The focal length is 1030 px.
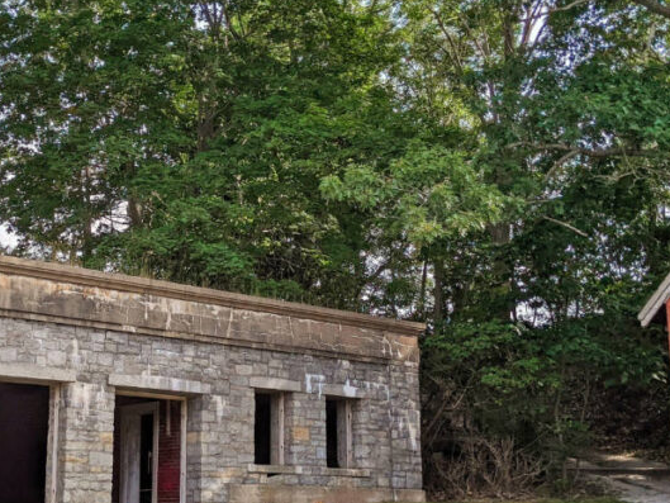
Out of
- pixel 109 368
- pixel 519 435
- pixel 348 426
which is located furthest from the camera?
pixel 519 435

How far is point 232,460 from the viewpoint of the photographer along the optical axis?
17285 millimetres

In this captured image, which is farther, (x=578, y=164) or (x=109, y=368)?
(x=578, y=164)

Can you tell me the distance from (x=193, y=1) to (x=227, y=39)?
4.33ft

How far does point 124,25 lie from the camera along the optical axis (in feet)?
84.6

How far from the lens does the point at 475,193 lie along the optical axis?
19155 mm

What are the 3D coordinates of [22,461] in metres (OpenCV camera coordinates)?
(-5.94, 4.00, 19.05)

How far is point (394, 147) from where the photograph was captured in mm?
23620

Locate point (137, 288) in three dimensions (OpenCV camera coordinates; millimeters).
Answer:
(-3179, 589, 16425)

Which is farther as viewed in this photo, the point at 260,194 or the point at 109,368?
the point at 260,194

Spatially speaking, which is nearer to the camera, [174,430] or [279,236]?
[174,430]

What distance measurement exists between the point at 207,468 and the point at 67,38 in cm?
1358

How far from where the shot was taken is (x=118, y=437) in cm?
1862

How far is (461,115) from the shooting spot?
30.1 metres

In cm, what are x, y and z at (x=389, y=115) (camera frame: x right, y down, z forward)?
(127, -323, 2515)

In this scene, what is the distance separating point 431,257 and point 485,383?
475 centimetres

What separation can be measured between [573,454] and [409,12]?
1311 centimetres

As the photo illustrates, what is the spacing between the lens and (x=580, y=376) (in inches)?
932

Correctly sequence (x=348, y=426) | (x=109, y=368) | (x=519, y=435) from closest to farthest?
(x=109, y=368) → (x=348, y=426) → (x=519, y=435)

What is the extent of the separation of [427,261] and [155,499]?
11.9m

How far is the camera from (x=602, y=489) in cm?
2211

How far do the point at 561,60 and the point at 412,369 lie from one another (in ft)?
30.6

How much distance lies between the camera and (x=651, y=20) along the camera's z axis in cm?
2645
